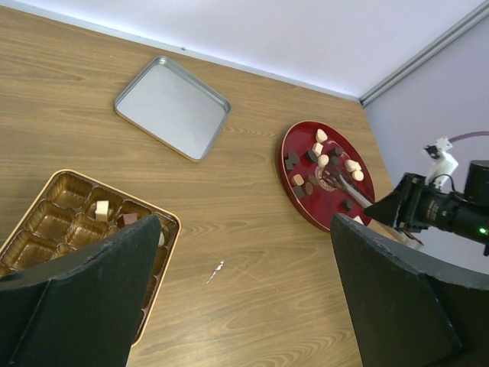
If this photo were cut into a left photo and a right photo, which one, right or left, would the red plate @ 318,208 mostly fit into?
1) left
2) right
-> 2) right
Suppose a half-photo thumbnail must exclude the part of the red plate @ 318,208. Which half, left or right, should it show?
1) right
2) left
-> 2) left
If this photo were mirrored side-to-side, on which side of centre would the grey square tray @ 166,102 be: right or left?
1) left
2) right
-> 2) right
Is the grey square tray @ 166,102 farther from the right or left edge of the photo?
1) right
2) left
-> 1) right
